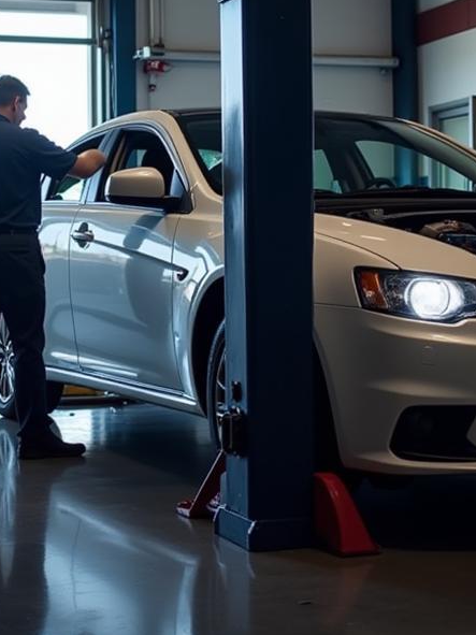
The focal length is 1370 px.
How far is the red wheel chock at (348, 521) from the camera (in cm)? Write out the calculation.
Opposite edges: (314, 474), (357, 556)
Physical span ≈ 27.4 cm
Span in pixels = sqrt((357 - 314)^2 + (556 - 474)^2) = 93 px
Distance = focal length * physical span / span in pixels = 1370 * 27.4 / 93 = 403.6 cm
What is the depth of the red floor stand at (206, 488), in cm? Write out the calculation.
Opposite edges: (225, 454), (179, 515)
Physical span ≈ 25.3 cm
Span in pixels = sqrt((225 - 179)^2 + (515 - 454)^2) = 76 px
Distance = focal length * physical span / span in pixels = 1370 * 25.3 / 76 = 456.1 cm
